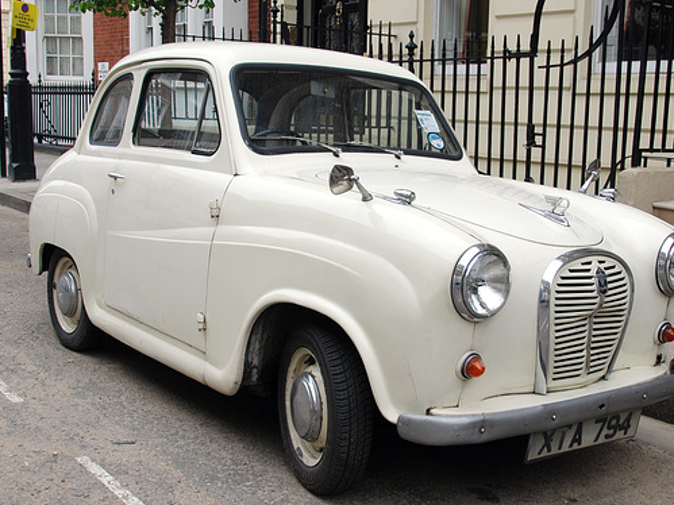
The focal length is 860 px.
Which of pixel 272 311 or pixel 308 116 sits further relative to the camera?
pixel 308 116

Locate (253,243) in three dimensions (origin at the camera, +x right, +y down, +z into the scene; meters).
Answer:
(-0.36, -0.04, 3.69)

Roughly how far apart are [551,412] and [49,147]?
18.2m

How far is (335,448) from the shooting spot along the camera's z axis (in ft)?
10.8

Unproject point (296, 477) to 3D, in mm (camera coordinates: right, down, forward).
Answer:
(-169, 939, 3578)

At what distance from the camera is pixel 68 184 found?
17.4 ft

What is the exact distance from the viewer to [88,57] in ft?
74.1

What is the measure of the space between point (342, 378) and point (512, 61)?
8.93 metres

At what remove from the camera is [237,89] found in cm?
421

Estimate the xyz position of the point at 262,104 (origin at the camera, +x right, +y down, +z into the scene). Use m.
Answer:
(-0.37, -0.73, 4.25)

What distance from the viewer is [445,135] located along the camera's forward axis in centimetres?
490

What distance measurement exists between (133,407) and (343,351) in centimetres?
170

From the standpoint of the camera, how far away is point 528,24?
11.2 meters

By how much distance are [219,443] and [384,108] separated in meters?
2.02

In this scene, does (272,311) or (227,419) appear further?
(227,419)

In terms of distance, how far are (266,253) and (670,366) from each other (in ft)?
6.02

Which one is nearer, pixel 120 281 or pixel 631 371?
pixel 631 371

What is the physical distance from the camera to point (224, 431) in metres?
4.20

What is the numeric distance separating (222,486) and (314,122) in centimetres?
188

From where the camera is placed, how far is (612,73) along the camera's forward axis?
1029 cm

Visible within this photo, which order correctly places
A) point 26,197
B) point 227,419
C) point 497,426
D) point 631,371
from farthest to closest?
point 26,197
point 227,419
point 631,371
point 497,426

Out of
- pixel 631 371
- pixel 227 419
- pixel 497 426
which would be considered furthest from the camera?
pixel 227 419

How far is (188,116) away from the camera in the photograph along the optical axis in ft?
14.6
